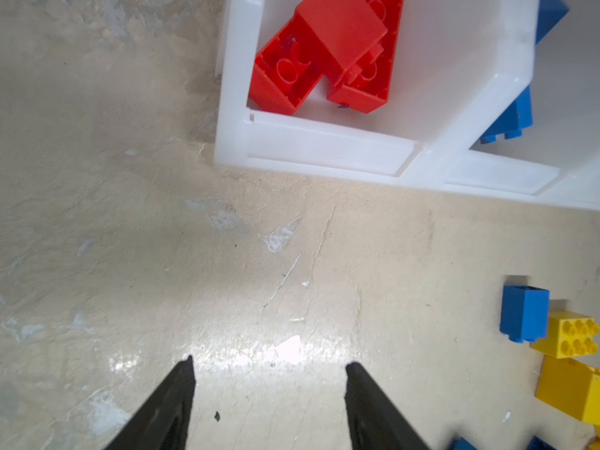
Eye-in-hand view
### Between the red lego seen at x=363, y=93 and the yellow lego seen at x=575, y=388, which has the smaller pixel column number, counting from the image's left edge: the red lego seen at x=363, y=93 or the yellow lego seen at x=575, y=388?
the red lego

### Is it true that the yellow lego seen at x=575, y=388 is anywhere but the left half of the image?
yes

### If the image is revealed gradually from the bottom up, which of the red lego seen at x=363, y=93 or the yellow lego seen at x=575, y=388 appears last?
the red lego

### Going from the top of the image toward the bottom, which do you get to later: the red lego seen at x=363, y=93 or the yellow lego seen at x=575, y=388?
the yellow lego

